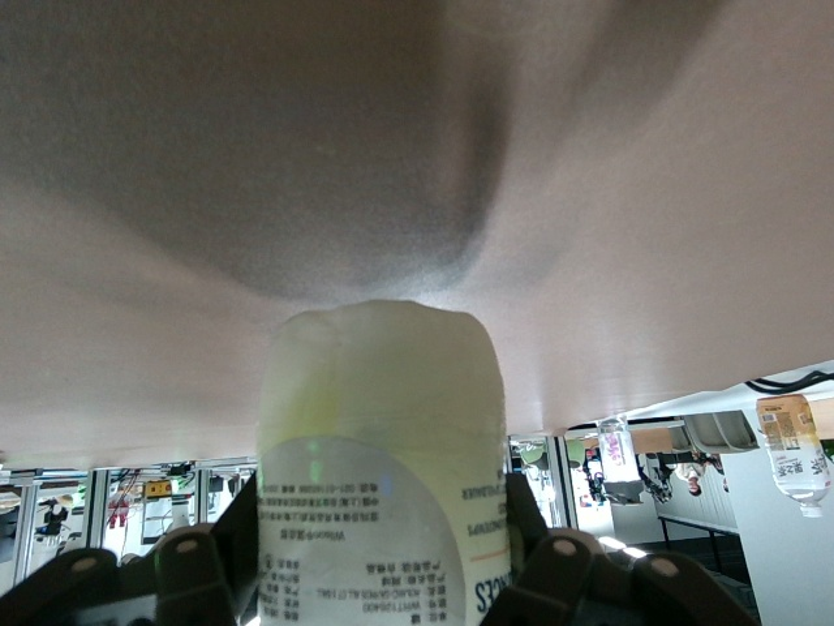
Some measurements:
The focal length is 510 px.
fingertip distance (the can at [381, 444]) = 0.06 metres.
